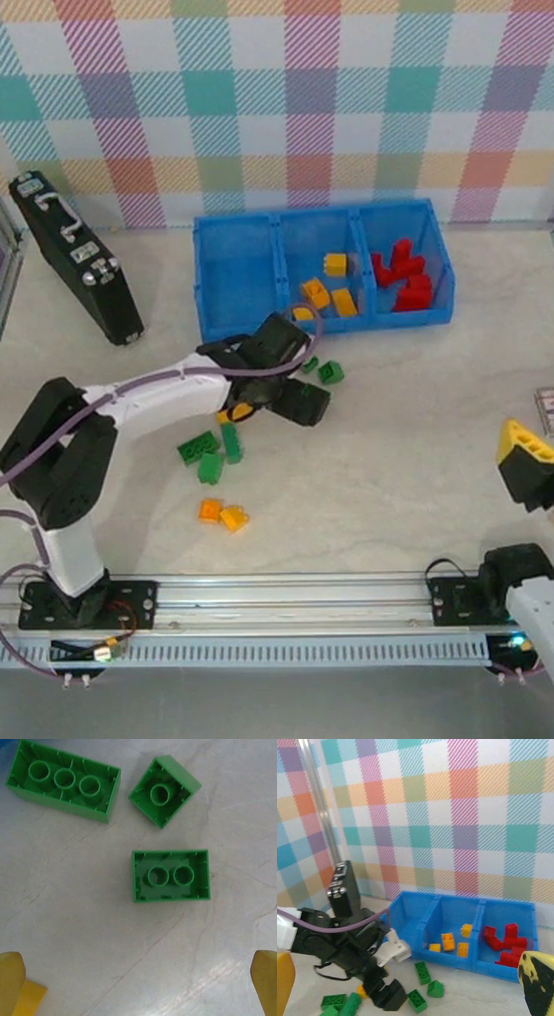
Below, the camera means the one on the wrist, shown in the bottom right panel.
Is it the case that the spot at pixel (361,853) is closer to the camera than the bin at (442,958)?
No
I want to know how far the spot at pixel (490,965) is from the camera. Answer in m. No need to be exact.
0.60 m
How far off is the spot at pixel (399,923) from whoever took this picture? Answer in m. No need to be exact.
0.87 m
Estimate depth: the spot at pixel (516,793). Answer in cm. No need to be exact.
67 cm
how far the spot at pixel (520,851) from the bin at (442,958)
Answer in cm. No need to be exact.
41 cm
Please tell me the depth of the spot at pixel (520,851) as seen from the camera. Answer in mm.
737 mm
